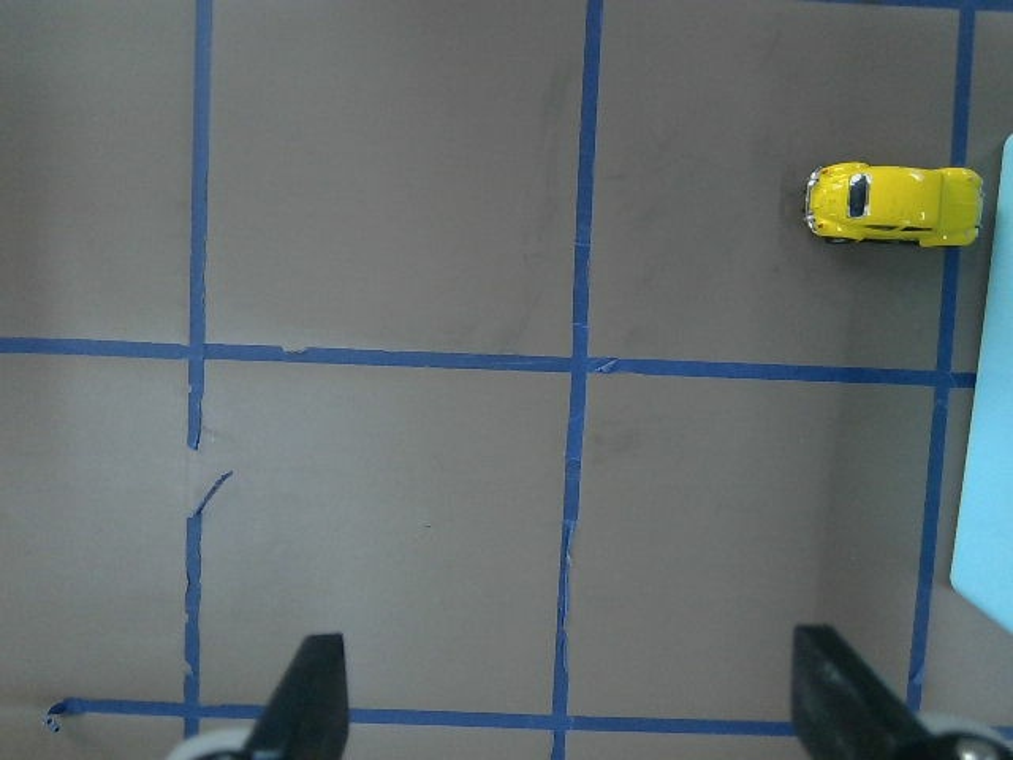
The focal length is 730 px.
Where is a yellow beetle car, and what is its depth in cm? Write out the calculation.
Location: (857, 201)
Opposite edges: (805, 200), (981, 208)
Apparent span = √((981 - 805)² + (208 - 200)²) = 176 px
Physical span ≈ 10.2 cm
Depth = focal length · physical span / apparent span = 730 · 10.2 / 176 = 42.3 cm
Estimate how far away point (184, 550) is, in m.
0.48
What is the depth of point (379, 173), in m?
0.46
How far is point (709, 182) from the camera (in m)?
0.47
